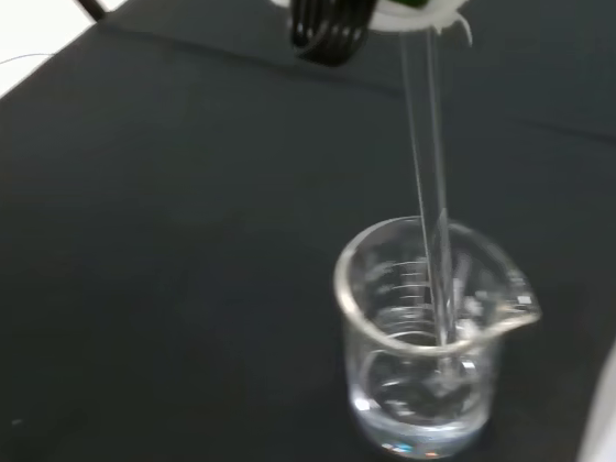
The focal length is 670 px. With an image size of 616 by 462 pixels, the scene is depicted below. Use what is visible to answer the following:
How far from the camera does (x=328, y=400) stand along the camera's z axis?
1.094ft

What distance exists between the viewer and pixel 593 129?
0.456 metres

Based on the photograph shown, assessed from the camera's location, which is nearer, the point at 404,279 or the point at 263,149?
the point at 404,279

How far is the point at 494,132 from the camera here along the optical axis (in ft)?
1.511

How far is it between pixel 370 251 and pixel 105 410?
0.537ft

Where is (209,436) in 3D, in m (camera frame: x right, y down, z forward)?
(-0.048, 0.099, 0.326)

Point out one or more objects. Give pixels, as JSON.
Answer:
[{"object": "rod", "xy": [432, 193]}, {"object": "beaker", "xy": [426, 336]}]

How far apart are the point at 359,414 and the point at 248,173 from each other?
19.7cm

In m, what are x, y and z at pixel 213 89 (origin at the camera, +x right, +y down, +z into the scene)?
(-0.073, -0.110, 0.520)

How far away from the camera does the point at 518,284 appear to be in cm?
25.9

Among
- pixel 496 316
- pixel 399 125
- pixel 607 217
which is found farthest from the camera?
pixel 399 125

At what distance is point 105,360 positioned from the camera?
360mm

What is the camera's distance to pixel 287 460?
12.40 inches

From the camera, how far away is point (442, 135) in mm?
462

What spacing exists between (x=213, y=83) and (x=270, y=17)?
0.103 meters

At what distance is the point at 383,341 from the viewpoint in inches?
9.50

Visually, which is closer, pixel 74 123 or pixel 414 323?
pixel 414 323

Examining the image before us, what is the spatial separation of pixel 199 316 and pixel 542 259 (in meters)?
0.196
